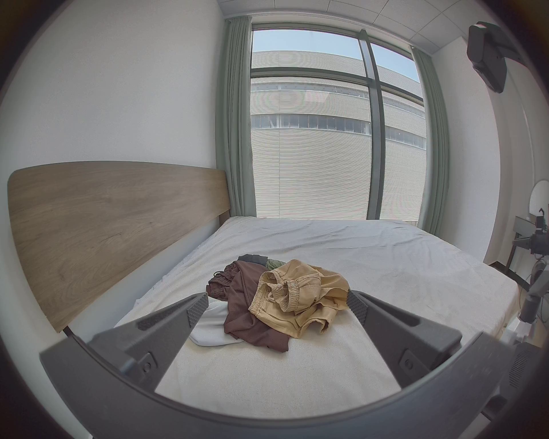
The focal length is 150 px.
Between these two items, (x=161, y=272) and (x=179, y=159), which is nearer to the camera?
(x=161, y=272)

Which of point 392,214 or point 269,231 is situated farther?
point 392,214

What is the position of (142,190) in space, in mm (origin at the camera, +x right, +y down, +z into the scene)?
(-530, -118, 468)

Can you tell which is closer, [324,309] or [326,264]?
[324,309]

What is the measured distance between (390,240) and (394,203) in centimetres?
84.7

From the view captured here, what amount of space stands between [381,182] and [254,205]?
1410 millimetres

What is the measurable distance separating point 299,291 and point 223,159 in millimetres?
1373

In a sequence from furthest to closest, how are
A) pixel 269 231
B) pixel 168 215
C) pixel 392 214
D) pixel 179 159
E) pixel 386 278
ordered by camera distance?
pixel 392 214 > pixel 269 231 > pixel 179 159 > pixel 168 215 > pixel 386 278

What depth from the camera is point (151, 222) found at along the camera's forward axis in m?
0.515

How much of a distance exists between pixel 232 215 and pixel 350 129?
5.245 feet

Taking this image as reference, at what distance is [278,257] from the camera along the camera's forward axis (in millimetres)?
738

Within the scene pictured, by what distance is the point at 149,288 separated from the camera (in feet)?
1.609

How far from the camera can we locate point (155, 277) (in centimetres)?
53.8

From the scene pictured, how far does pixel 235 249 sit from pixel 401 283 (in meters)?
0.829

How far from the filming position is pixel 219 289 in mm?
448

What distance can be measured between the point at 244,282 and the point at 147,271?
46.2cm

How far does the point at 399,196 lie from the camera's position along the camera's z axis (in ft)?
4.595

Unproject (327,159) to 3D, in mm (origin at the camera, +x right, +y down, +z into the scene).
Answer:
(575, -649, 1461)

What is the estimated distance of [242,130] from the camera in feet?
4.085

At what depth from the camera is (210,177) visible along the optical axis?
3.593 feet

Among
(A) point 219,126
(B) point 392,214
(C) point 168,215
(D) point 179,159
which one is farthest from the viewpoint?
(B) point 392,214

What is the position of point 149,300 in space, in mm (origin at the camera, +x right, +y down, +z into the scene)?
(-426, 279, 372)

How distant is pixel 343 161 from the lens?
146.0cm
